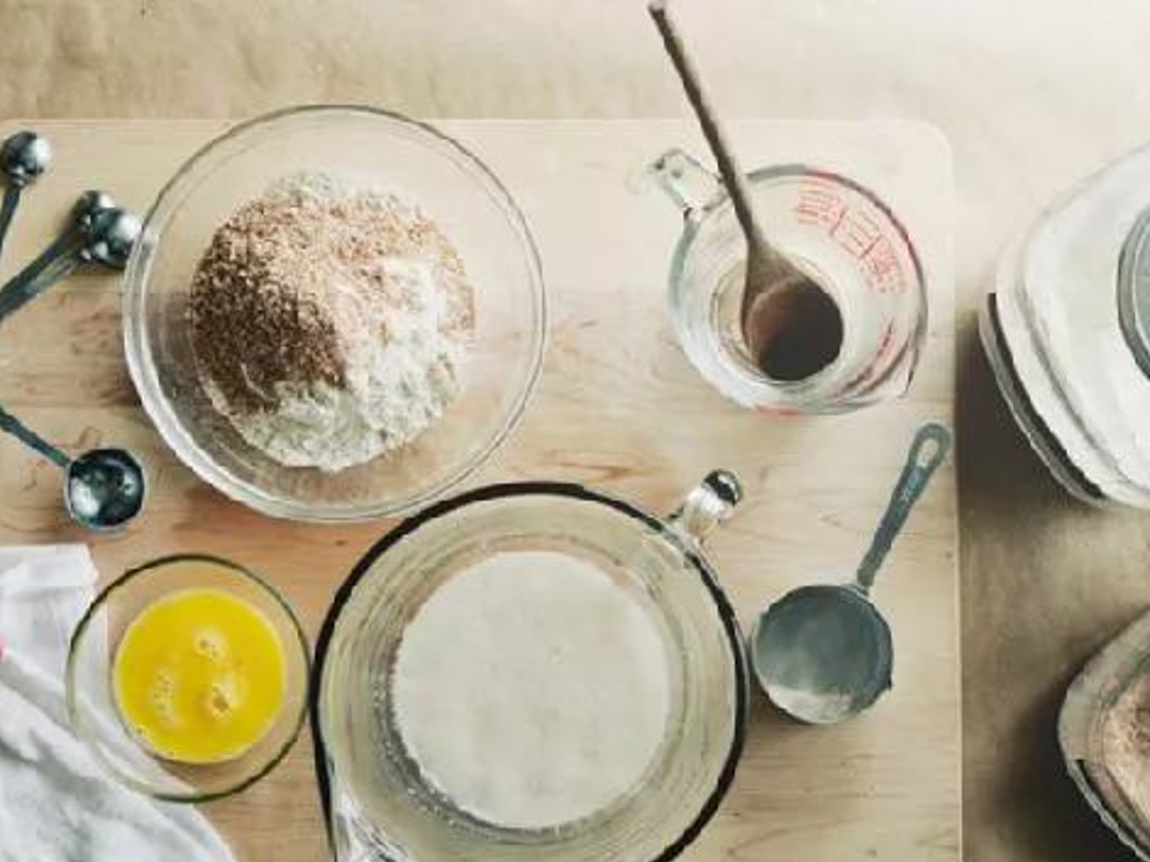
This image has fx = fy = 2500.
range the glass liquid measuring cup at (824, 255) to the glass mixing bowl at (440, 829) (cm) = 31.4
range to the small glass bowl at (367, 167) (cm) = 115.2
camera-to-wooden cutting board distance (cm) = 115.1
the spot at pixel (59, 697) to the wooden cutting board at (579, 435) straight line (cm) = 26.9
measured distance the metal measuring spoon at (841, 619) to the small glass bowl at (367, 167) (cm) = 30.1
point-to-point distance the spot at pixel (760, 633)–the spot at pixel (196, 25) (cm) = 40.5
